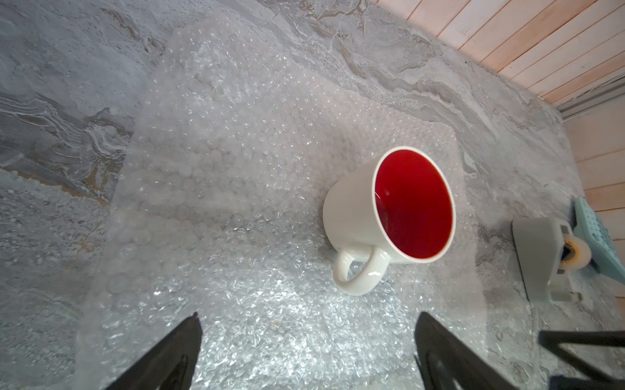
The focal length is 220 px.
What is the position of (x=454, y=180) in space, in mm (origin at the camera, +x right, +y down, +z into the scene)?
(214, -25, 317)

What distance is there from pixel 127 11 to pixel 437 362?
31.6 cm

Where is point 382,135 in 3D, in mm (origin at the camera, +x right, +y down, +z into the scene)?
(97, -77, 281)

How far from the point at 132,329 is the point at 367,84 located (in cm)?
33.3

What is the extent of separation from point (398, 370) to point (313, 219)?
0.162 metres

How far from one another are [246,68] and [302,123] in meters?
0.077

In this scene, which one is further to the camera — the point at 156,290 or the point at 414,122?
the point at 414,122

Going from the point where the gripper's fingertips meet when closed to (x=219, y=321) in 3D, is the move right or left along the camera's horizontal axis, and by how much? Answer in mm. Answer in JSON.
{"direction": "left", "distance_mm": 67}

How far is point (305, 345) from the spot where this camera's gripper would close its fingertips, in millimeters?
114

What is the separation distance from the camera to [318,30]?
0.280m

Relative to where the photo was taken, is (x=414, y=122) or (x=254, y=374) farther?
(x=414, y=122)

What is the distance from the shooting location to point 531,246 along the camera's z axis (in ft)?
1.055

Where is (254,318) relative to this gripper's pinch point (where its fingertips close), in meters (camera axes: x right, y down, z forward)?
(-0.043, 0.041, 0.082)

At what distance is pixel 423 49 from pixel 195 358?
47.0 centimetres

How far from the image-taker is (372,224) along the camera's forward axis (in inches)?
6.07

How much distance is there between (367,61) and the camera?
0.303 m

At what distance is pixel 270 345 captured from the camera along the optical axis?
0.177 metres

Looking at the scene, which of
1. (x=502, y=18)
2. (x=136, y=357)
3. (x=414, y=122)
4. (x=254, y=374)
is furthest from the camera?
(x=502, y=18)

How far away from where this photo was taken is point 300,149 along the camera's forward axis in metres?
0.229

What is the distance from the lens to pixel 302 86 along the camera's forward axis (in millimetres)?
249

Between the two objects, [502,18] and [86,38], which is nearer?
[86,38]

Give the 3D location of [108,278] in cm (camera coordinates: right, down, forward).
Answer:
(-13.5, 5.1, 14.8)

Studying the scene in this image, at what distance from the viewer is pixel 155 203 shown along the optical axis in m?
0.169

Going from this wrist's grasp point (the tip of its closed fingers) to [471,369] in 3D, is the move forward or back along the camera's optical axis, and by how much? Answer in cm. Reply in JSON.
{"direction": "back", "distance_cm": 3.2}

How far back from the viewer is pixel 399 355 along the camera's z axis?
219 millimetres

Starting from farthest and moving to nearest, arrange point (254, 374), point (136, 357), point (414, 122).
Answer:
point (414, 122)
point (254, 374)
point (136, 357)

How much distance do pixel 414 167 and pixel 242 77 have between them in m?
0.187
